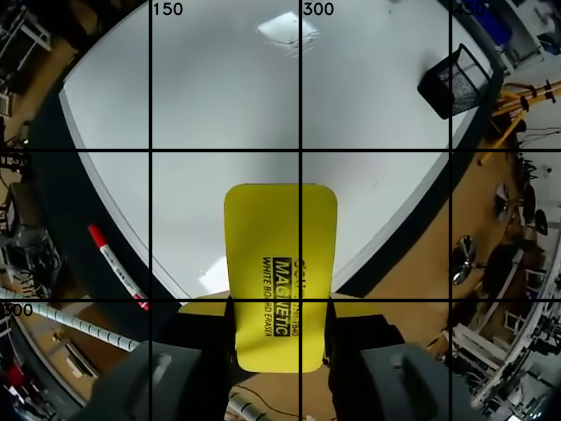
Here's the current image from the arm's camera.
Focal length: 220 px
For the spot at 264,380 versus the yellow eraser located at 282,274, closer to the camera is the yellow eraser located at 282,274.
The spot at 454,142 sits 10.1 inches from the camera.
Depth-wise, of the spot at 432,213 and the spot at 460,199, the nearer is the spot at 432,213.
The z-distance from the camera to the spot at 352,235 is 9.8 inches.
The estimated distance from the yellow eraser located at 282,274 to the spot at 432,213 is 11.2 inches.
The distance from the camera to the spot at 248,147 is 9.1 inches.
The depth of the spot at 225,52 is 8.8 inches.
